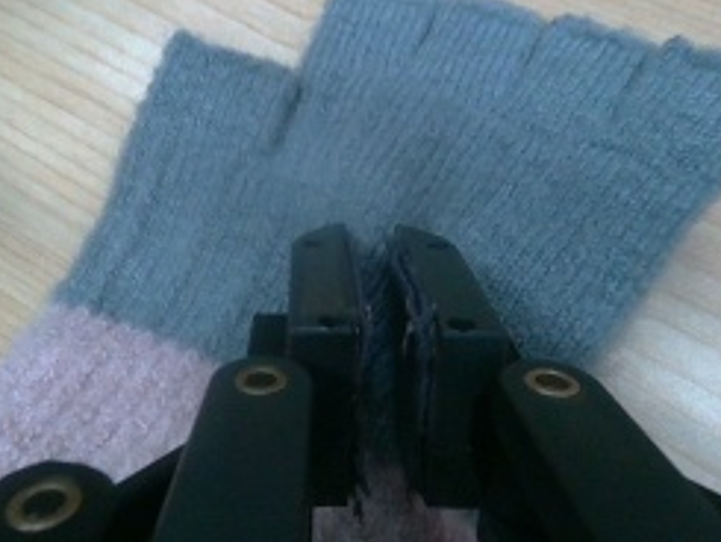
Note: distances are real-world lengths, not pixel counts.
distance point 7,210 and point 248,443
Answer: 4.5 inches.
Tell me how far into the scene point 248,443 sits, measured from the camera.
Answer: 2.4 inches.
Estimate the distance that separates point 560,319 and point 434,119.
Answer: 1.5 inches.
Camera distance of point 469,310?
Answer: 3.1 inches.
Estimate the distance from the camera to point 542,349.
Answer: 4.1 inches.
